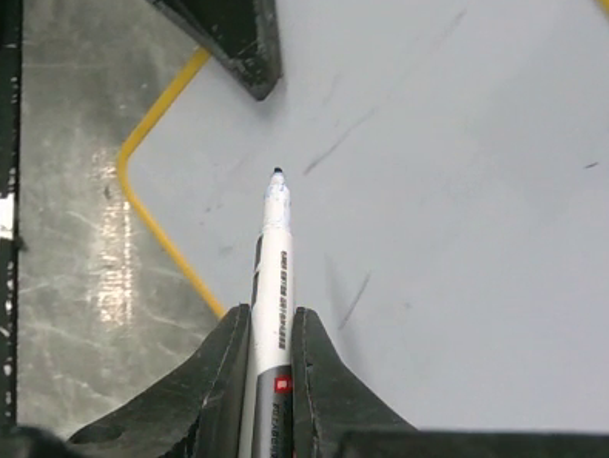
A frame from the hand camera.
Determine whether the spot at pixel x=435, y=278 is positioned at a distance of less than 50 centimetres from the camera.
Yes.

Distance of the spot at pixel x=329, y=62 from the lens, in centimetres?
21.5

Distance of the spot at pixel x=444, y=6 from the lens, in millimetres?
189

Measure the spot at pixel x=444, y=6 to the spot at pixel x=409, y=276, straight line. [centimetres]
9.6

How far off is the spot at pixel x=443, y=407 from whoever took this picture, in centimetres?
24.1

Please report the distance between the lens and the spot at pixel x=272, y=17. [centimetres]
21.5

